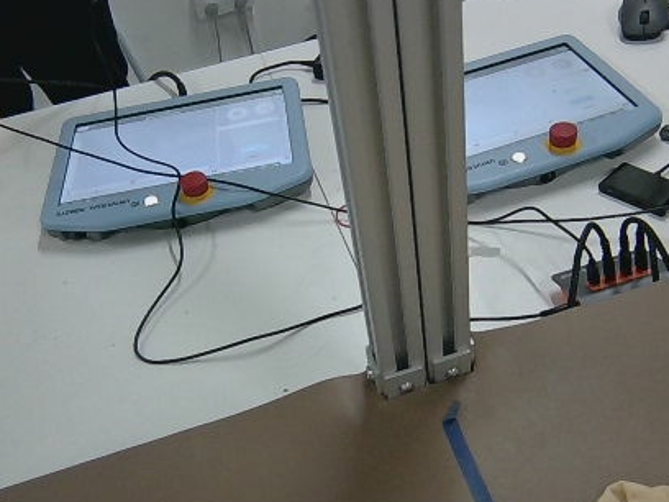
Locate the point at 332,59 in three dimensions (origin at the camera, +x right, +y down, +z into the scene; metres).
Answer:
(-0.001, -0.084, 0.337)

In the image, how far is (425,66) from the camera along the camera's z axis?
34.9 cm

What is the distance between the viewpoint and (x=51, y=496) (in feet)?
1.57

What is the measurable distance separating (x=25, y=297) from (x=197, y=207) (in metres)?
0.20

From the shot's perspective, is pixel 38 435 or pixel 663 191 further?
pixel 663 191

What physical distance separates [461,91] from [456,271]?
11.5 cm

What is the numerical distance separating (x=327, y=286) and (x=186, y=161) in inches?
9.85

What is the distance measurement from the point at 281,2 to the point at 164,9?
13.47 inches

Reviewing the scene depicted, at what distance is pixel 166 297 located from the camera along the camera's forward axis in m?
0.75

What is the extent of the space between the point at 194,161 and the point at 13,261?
22.1 cm

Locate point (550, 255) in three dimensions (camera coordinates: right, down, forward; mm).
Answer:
(207, 4, 719)

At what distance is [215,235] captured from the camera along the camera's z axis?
0.81 m

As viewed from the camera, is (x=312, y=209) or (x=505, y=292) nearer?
(x=505, y=292)

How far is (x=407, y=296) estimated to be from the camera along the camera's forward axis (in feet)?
1.42

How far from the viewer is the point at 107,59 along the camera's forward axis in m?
1.40

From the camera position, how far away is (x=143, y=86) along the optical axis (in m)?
1.06

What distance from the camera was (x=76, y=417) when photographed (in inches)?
25.93

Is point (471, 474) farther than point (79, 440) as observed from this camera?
No

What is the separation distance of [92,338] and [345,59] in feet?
1.59

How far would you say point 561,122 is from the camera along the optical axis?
78.9cm

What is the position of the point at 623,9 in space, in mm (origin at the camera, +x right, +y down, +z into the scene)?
(384, -320, 1006)

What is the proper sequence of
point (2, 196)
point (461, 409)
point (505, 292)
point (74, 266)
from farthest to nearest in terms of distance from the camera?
point (2, 196) → point (74, 266) → point (505, 292) → point (461, 409)

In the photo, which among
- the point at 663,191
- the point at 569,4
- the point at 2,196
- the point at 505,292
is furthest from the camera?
the point at 569,4
